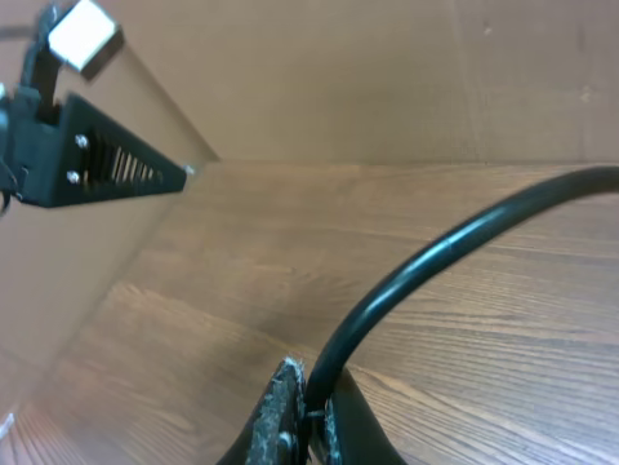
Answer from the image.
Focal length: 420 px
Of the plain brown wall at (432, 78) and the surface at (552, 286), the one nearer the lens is the surface at (552, 286).
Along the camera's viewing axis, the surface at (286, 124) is 84.5 centimeters out.
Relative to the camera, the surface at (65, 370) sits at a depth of 86.5 centimeters.
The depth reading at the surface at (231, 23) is 69.9 centimeters.
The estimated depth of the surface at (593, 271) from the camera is 48.5 centimeters.
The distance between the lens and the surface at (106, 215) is 96.2 centimeters.
